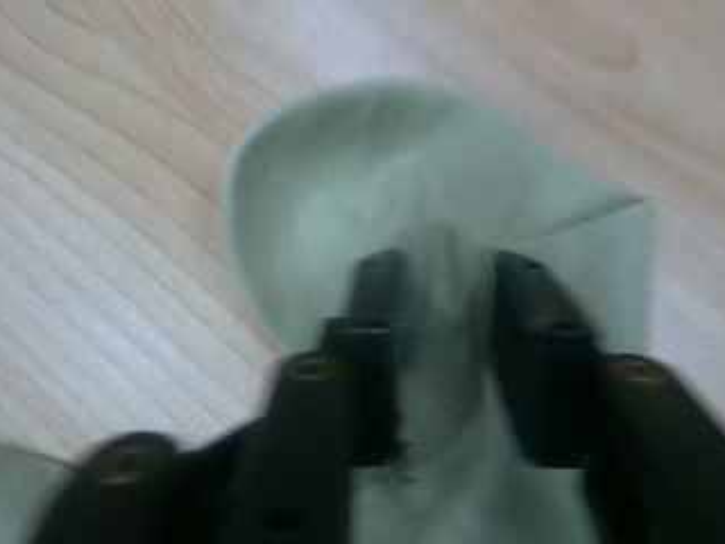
Between the pale green sock at (418, 184) and the spot at (218, 465), the nearer to the camera turns out to be the spot at (218, 465).
In this image, the depth of the spot at (481, 171) is roughly 0.105 meters.
Out of the spot at (343, 282) and the spot at (549, 55), the one further from the camera is the spot at (549, 55).
